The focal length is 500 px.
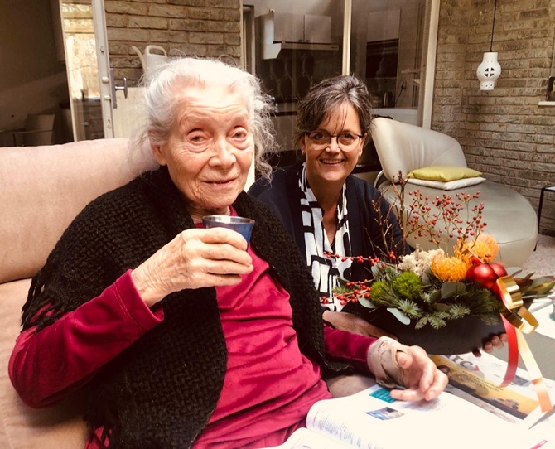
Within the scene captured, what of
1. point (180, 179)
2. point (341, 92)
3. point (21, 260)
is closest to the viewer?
point (180, 179)

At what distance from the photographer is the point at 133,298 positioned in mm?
802

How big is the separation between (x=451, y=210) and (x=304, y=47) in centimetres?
382

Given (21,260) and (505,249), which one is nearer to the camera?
(21,260)

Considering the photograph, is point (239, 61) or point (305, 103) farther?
point (239, 61)

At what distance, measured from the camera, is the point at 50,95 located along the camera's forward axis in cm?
490

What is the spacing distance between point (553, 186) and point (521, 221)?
48.8 inches

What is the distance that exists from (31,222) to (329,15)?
402 cm

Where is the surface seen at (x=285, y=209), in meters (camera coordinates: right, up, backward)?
(0.03, 0.05, -1.59)

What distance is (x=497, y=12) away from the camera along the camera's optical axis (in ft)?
15.0

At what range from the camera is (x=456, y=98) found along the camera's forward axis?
504 centimetres

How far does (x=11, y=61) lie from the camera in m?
4.87

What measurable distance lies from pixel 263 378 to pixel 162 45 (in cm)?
306

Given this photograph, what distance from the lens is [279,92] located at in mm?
4496

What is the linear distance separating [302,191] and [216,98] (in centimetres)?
67

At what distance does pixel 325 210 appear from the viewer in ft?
5.44

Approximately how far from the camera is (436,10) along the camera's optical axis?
4.86 m

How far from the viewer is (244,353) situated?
3.34 ft

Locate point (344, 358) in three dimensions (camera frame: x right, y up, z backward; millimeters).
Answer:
(160, -321, -1191)

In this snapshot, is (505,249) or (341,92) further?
(505,249)

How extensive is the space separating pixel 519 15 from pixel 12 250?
4632mm

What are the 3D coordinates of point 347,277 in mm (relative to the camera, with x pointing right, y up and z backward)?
(225, -172, -1595)

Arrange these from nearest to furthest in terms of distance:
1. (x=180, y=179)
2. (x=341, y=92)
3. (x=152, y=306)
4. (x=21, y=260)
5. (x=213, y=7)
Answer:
1. (x=152, y=306)
2. (x=180, y=179)
3. (x=21, y=260)
4. (x=341, y=92)
5. (x=213, y=7)
